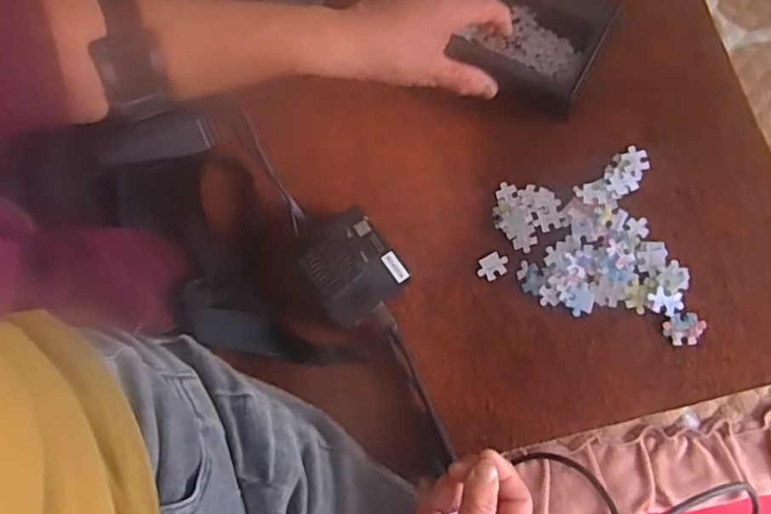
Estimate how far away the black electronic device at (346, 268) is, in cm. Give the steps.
Endpoints: (309, 223), (377, 309)
Physical size ~ 9.1 cm
Size in pixels = sqrt((377 - 309)**2 + (309 - 223)**2) = 110 px
Focal length ~ 610 px
Depth = focal length * physical size / size in pixels = 610 * 9.1 / 110 = 50.5 cm
